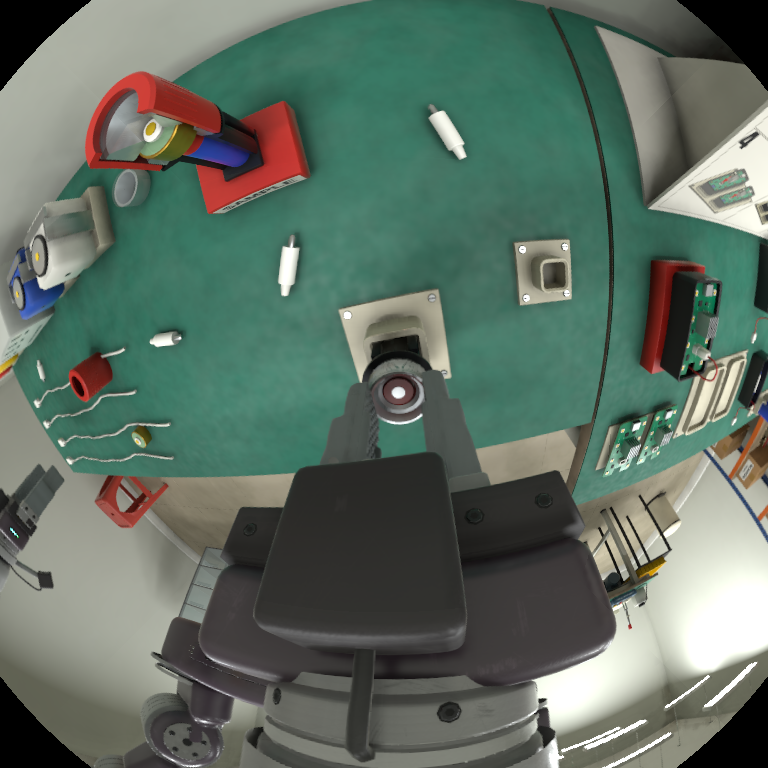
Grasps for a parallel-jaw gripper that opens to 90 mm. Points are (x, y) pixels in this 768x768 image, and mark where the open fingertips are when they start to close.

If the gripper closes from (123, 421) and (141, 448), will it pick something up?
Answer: No

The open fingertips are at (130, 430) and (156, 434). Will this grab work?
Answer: Yes

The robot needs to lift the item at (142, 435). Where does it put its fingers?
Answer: [[132, 418], [157, 448]]

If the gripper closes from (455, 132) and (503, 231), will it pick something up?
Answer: No

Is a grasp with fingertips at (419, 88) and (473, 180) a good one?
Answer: Yes

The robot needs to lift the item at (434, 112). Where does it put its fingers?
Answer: [[423, 141], [466, 125]]

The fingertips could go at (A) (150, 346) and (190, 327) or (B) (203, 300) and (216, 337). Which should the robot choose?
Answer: A

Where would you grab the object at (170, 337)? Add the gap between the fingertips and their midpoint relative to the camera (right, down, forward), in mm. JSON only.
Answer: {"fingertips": [[164, 320], [172, 352]], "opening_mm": 33, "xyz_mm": [-208, -46, 225]}

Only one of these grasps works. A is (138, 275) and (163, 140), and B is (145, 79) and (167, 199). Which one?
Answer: B

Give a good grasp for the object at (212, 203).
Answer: [[110, 188], [241, 72]]

